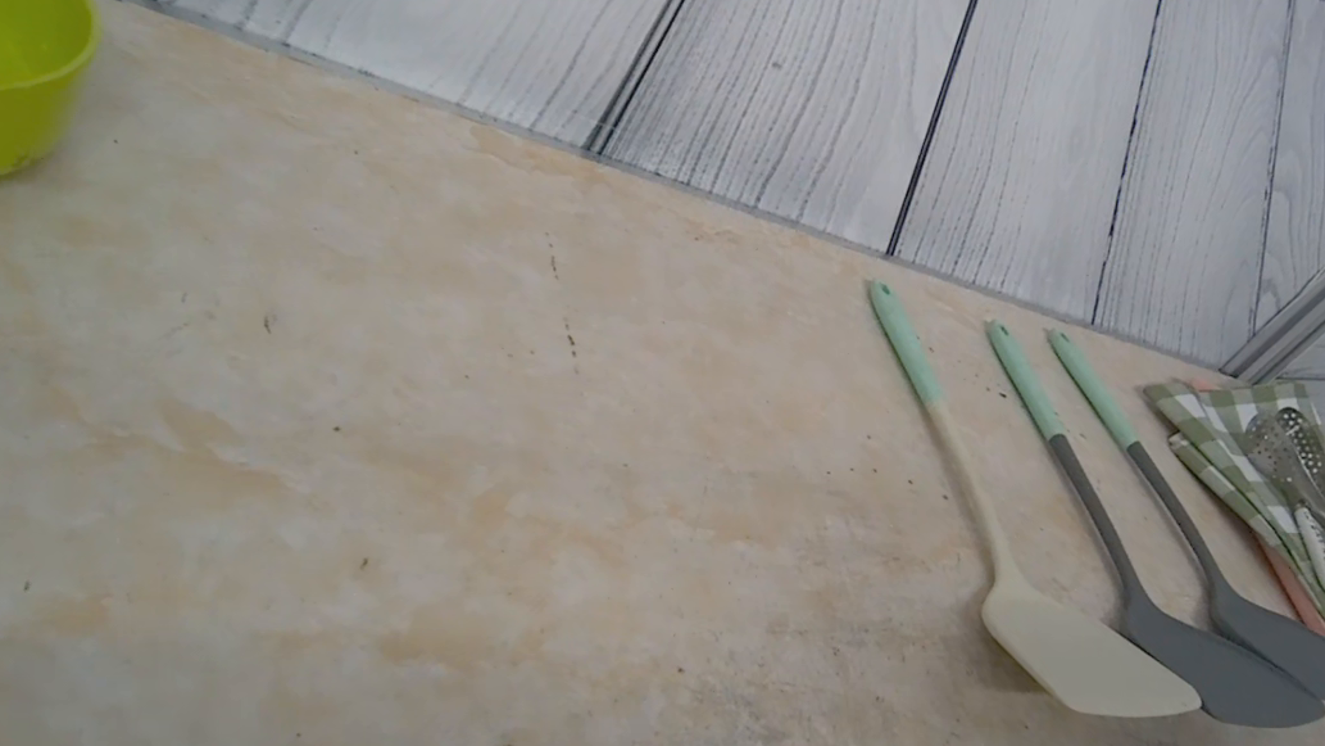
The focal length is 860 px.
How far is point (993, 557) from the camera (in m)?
0.452
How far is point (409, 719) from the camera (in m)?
0.263
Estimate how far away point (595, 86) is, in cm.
48.8
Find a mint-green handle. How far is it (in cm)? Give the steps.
Position in the image: (998, 335)
Endpoints: (991, 322), (1056, 435)
Apparent span = sqrt((1056 - 991)^2 + (435 - 322)^2) = 130 px
Physical span: about 9.1 cm
Distance from the camera = focal length * physical span / apparent span = 860 * 9.1 / 130 = 60.2 cm
